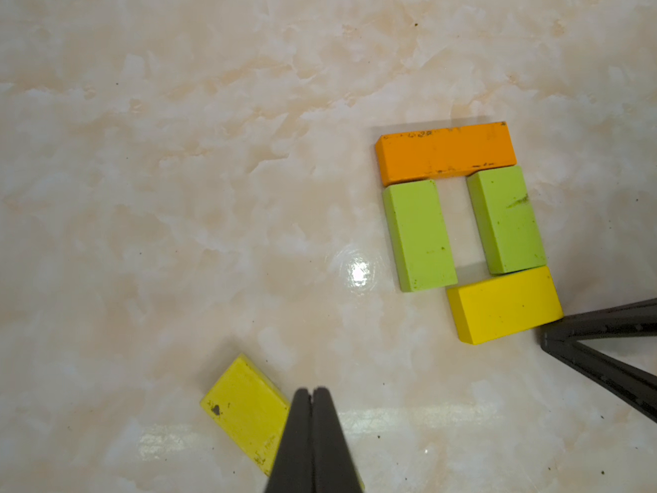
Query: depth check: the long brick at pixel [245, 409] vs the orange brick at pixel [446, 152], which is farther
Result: the orange brick
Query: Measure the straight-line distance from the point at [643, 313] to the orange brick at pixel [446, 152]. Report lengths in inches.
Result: 4.8 in
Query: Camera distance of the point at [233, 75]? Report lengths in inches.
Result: 8.2 in
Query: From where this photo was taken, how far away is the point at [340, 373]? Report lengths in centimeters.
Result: 19.7 cm
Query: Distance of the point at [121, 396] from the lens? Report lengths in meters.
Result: 0.178 m
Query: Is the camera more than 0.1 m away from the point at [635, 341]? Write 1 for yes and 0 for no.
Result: 1
